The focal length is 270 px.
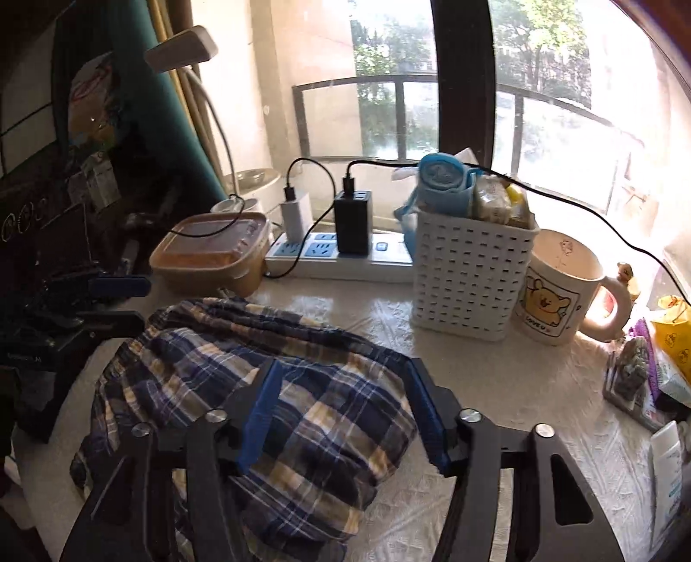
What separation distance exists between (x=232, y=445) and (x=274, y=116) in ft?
6.998

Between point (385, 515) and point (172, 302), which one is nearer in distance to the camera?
point (385, 515)

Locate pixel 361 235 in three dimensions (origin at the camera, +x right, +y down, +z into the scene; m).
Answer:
(0.019, -0.063, 0.274)

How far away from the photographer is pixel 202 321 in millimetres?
202

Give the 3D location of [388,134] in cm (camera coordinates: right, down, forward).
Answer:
(30.7, -110.2, 156.1)

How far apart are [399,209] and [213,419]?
193 millimetres

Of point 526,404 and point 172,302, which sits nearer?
point 526,404

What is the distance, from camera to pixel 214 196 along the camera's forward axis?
0.372m

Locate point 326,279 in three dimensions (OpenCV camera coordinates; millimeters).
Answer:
(-20, -19, 310)

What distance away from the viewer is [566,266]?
0.206m

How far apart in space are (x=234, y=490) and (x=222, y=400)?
5.6 cm

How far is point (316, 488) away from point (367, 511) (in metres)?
0.058

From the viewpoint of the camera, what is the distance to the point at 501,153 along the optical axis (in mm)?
1271

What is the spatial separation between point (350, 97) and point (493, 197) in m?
1.871

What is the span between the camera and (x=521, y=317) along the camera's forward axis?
209 mm

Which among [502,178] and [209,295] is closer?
[502,178]

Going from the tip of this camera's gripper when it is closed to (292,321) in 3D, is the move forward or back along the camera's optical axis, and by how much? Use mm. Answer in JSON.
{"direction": "forward", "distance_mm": 68}

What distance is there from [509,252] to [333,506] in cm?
18.2

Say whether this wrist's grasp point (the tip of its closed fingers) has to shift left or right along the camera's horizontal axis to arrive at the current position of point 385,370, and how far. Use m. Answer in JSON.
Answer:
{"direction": "right", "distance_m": 0.026}

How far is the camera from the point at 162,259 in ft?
0.924

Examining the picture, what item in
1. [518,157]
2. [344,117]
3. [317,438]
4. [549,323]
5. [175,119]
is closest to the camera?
[317,438]

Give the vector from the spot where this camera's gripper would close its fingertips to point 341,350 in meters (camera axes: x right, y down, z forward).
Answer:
(-0.002, 0.001, 0.051)

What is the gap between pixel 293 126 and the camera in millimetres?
1672

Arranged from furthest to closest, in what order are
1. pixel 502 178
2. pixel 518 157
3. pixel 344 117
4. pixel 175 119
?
1. pixel 344 117
2. pixel 518 157
3. pixel 175 119
4. pixel 502 178

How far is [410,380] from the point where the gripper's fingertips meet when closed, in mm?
39

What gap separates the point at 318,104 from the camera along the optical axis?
1577 mm

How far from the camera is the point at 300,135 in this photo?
69.83 inches
